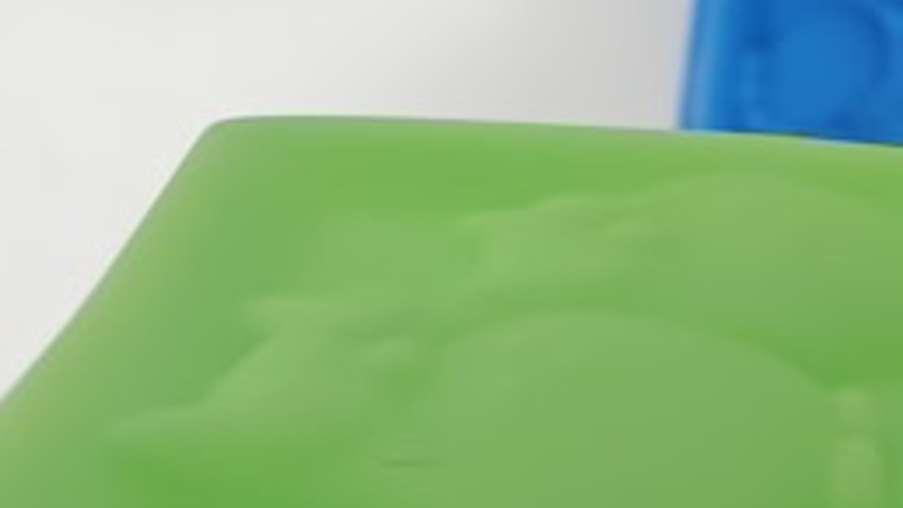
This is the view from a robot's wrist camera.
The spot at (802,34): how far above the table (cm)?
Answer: Its height is 5.0cm.
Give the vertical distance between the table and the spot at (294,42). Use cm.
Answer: It's 0.0cm up.
